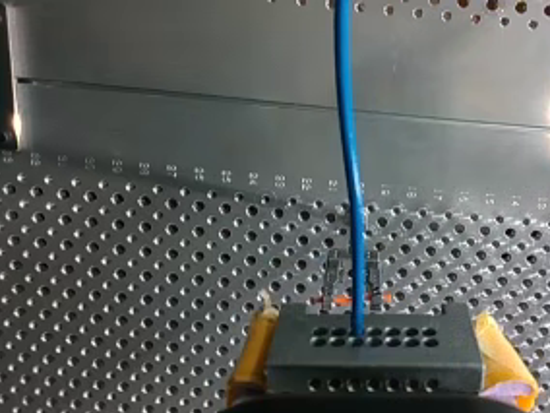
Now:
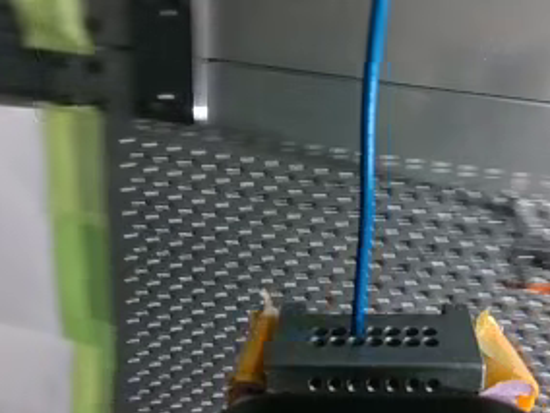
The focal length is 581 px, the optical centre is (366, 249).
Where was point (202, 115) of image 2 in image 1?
[23, 138]
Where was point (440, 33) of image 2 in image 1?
[268, 46]
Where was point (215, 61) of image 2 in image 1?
[28, 81]
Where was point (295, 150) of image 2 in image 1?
[130, 170]
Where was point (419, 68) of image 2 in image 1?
[251, 81]
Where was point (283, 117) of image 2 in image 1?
[113, 136]
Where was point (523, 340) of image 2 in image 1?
hidden
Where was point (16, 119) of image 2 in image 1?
out of view
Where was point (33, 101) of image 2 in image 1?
out of view
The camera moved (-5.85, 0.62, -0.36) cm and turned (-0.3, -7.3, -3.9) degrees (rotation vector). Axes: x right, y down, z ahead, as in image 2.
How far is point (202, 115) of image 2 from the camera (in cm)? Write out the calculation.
Match in image 1: (23, 138)
Lens distortion: small
Corrected for the turn = (23, 138) rotated by (0.3, 7.3, 3.9) degrees = (124, 123)
Shift in x = 124 - 202 = -78 px
Pixels from centre = 124 - 366 = -242 px
Depth = (focal length * move right - pixels from centre * move ahead) / shift = (581 * (-5.85) - (-242) * (-0.36)) / (-78) = (-3398.85 - 87.12) / (-78) = -3485.97 / (-78) = 44.7 cm
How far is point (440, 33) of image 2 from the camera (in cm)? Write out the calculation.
Match in image 1: (268, 46)
Lens distortion: small
Corrected for the turn = (268, 46) rotated by (0.3, 7.3, 3.9) degrees = (357, 41)
Shift in x = 357 - 440 = -83 px
Pixels from centre = 357 - 366 = -9 px
Depth = (focal length * move right - pixels from centre * move ahead) / shift = (581 * (-5.85) - (-9) * (-0.36)) / (-83) = (-3398.85 - 3.24) / (-83) = -3402.09 / (-83) = 41.0 cm
